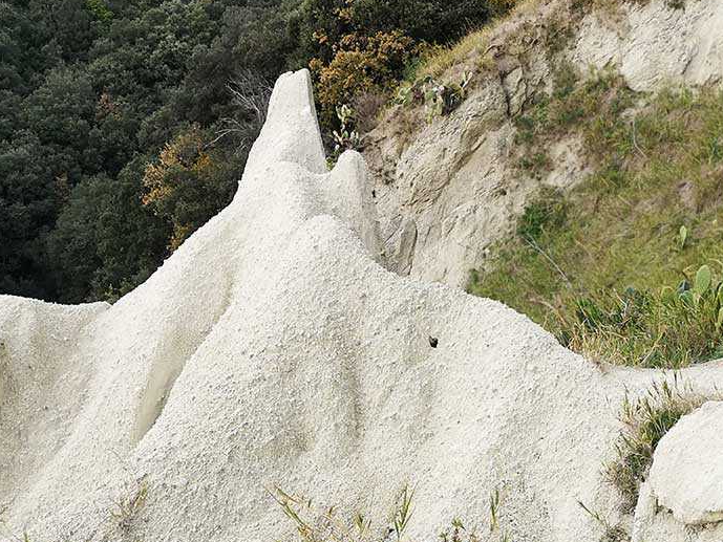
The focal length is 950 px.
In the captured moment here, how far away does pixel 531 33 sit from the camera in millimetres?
17939

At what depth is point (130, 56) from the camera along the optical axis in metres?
39.4

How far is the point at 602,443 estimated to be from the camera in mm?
5409

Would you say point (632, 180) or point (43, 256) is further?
point (43, 256)

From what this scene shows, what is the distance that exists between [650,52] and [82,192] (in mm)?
25485

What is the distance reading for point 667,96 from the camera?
15175 millimetres

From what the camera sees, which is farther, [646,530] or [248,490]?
[248,490]

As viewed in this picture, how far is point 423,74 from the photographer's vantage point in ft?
64.1

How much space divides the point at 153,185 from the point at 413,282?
21.0 meters

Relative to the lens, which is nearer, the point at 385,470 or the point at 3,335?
the point at 385,470

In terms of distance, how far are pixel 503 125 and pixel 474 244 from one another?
2437mm

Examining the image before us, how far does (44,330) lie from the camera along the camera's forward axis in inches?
327

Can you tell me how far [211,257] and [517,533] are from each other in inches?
166

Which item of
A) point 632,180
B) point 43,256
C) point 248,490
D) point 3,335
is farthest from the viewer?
point 43,256

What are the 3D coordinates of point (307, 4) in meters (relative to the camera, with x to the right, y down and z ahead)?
(-1.16, -6.19, 22.94)

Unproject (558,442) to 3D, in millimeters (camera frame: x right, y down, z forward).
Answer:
(1180, 1028, 5537)

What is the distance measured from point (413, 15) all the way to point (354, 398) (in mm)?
16198

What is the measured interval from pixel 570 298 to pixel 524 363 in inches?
285

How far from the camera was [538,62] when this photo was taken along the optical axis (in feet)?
57.7

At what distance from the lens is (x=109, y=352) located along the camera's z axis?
832cm

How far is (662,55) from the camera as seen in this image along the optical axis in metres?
15.6

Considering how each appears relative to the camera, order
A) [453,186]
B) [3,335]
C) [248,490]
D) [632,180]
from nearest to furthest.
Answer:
[248,490]
[3,335]
[632,180]
[453,186]

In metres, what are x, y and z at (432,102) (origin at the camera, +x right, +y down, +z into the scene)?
(1.43, -3.27, 18.72)
